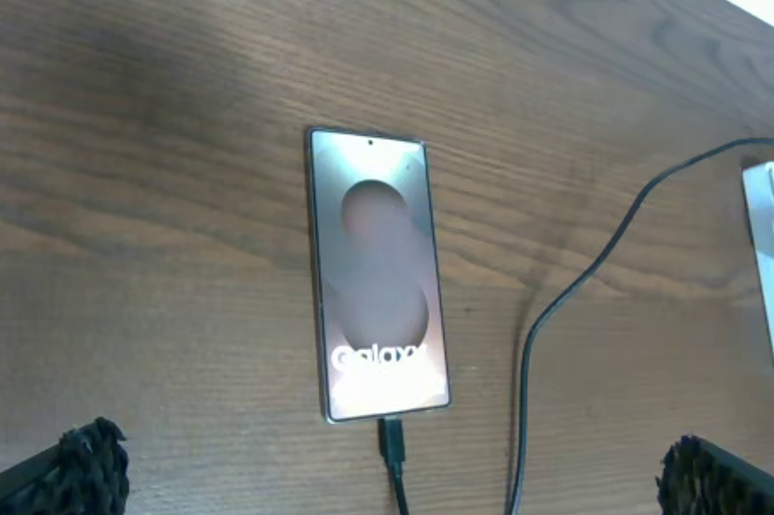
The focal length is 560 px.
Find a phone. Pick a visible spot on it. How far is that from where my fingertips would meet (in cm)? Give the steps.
Where the fingertips would meet: at (388, 469), depth ≈ 9.5 cm
Phone: at (376, 267), depth ≈ 32.4 cm
Forward = object depth − fingertip depth = 32.4 − 9.5 = 22.9 cm
Right of the fingertips ≈ -0.9 cm
Down from the fingertips ≈ -3.6 cm
Straight-line distance = √(forward² + right² + down²) = √(22.9² + (-0.9)² + (-3.6)²) = 23.2 cm
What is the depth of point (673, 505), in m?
0.094
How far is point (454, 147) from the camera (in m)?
0.376
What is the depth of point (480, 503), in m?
0.333
